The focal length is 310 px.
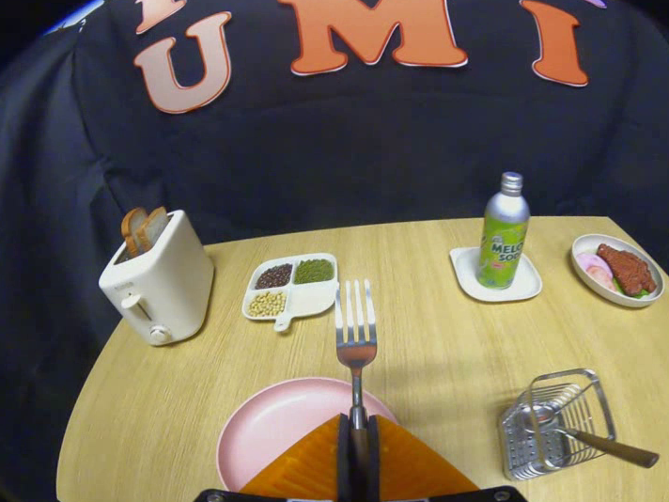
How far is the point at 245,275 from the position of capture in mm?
591

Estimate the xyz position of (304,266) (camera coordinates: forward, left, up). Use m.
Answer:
(0.553, 0.054, -0.031)

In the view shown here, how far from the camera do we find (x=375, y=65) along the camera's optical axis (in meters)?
0.503

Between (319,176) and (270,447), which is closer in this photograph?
(270,447)

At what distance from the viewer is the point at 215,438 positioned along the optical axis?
290 mm

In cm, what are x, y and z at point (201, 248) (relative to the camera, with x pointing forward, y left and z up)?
(56.9, 26.1, 1.2)

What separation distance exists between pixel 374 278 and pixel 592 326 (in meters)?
0.361

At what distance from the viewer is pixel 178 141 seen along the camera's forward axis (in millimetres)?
691

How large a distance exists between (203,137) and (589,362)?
35.87 inches

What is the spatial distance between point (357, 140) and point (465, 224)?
1.014 ft

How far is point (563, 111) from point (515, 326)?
1.820 ft

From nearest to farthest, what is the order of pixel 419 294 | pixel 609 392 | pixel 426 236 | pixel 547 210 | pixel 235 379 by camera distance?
pixel 609 392 → pixel 235 379 → pixel 419 294 → pixel 426 236 → pixel 547 210

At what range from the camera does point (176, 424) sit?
0.312m

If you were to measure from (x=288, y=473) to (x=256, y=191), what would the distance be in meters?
0.764

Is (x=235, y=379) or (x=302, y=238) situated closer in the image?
(x=235, y=379)

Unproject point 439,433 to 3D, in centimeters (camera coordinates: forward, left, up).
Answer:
(25.2, -10.7, -21.5)

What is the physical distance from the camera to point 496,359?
1.036ft

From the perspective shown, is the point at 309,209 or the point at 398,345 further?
the point at 309,209

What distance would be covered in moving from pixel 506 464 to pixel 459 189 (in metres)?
0.632

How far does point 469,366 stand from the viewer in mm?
320

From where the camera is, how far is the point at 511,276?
0.399 m

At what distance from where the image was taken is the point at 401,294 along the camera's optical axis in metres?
0.460

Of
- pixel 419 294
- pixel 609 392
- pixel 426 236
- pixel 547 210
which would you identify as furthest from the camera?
pixel 547 210
